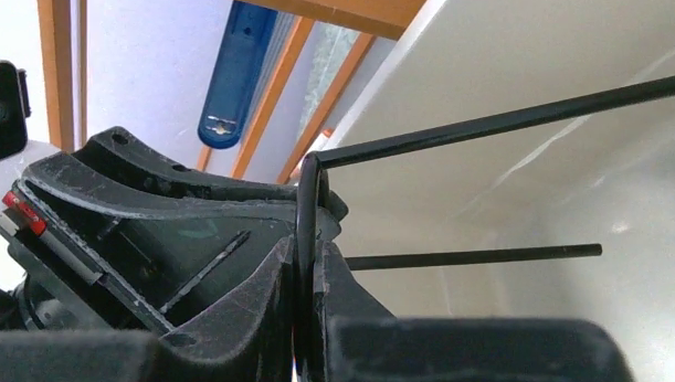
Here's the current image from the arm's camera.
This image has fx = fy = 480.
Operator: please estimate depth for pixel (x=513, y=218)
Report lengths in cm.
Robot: approximately 31.4 centimeters
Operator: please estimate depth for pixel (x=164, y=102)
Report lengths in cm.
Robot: approximately 70.0 centimeters
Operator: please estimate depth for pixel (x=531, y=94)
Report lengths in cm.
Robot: approximately 21.7 centimeters
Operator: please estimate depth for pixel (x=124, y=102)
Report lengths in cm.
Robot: approximately 68.0 centimeters
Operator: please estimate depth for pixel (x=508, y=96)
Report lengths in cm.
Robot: approximately 21.8 centimeters
